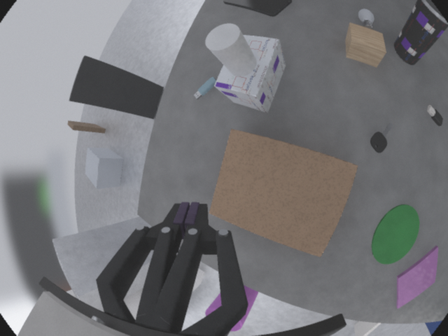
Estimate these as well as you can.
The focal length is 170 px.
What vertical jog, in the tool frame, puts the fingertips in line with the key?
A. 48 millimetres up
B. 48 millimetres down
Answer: A
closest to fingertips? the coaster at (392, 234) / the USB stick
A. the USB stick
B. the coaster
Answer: A
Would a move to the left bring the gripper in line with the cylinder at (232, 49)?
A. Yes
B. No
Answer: B
